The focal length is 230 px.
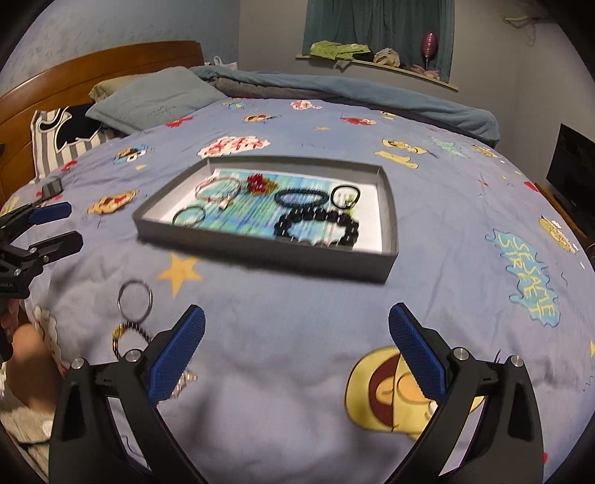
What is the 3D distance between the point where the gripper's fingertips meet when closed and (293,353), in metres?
0.053

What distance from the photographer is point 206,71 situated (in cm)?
106.9

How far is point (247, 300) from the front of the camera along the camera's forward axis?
0.613ft

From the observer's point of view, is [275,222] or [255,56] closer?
[275,222]

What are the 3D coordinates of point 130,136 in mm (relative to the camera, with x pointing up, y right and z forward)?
(369, -560, 569)

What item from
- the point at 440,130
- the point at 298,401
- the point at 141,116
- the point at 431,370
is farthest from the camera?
the point at 440,130

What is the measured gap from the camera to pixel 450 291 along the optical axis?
0.583 ft

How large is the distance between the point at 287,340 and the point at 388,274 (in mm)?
100

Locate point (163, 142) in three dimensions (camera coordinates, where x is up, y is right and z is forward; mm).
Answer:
(287, -372, 525)

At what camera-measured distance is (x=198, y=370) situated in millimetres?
157

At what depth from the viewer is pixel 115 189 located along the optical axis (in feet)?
1.164

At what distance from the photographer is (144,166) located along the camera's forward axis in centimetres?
42.1

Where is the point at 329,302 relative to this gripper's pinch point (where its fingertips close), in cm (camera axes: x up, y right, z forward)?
(-1.1, 2.7, 4.9)

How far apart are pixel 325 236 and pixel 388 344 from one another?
129mm

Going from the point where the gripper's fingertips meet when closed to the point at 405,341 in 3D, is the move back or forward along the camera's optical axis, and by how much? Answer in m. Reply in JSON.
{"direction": "back", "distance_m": 0.043}

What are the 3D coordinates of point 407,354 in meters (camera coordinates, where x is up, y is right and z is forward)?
(-0.048, 0.049, 0.082)

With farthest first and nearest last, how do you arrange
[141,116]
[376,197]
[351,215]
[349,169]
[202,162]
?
[141,116] → [202,162] → [349,169] → [376,197] → [351,215]

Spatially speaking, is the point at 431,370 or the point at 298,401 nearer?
the point at 431,370

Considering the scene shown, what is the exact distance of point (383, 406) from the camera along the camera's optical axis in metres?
0.126

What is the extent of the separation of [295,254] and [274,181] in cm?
17.7

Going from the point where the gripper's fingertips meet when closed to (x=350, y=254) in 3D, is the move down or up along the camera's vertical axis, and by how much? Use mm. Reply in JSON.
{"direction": "up", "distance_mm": 28}

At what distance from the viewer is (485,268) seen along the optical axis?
0.654 feet

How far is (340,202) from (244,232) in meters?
0.127

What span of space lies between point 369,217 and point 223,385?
0.234m

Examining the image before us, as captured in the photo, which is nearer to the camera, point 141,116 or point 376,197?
point 376,197

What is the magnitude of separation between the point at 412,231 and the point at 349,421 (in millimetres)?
214

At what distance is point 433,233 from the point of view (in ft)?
0.806
